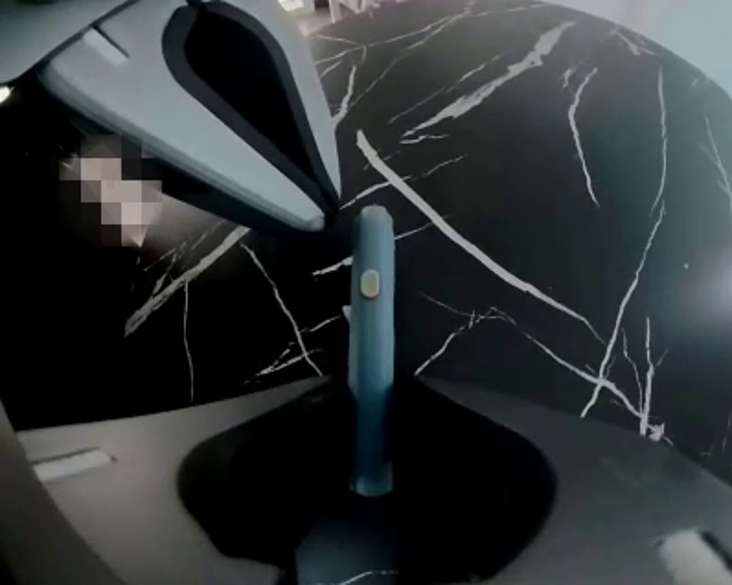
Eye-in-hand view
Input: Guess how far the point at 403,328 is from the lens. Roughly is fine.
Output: 0.13 m
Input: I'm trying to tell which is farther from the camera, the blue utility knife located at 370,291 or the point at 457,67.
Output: the point at 457,67
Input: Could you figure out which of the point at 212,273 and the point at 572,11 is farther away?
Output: the point at 572,11
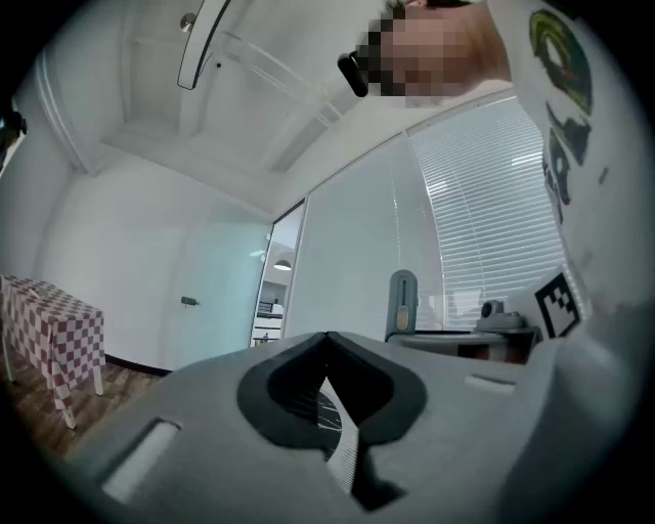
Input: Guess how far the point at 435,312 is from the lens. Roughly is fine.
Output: 0.53 m
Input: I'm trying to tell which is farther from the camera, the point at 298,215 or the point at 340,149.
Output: the point at 298,215
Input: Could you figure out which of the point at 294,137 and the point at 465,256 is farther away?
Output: the point at 294,137
